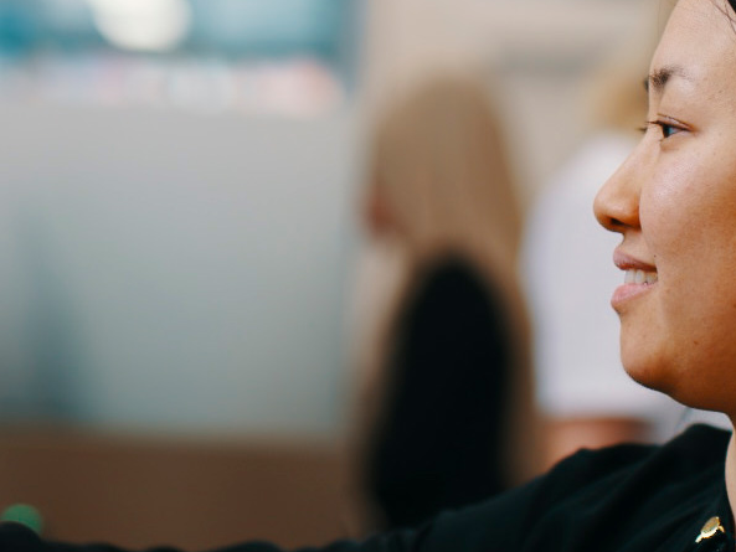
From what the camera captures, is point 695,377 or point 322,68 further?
point 322,68

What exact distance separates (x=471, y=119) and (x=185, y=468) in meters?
0.77

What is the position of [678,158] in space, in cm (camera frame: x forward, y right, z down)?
(80, 17, -7)

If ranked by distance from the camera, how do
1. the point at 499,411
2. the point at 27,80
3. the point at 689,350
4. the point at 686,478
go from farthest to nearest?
the point at 27,80, the point at 499,411, the point at 686,478, the point at 689,350

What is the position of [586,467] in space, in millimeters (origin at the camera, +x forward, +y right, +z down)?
(1034, 159, 139)

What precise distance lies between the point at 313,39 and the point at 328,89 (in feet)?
1.13

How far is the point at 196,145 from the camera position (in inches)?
97.2

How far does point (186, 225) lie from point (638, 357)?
170 centimetres

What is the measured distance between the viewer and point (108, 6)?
22.4 feet

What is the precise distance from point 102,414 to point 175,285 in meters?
0.25

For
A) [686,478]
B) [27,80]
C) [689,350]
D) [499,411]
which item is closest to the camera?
[689,350]

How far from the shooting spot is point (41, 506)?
2513 mm

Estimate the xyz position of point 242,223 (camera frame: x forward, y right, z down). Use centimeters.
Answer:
(247, -20, -8)

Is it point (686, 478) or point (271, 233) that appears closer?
point (686, 478)

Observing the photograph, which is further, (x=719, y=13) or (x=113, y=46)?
(x=113, y=46)

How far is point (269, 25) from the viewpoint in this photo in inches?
266

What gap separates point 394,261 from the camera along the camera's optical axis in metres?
3.93

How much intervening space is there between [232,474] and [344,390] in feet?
0.79

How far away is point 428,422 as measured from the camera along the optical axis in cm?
234

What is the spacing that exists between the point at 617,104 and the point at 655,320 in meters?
1.45

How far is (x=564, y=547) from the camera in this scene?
96 centimetres

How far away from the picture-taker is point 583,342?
82.9 inches

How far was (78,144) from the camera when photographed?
2436 millimetres
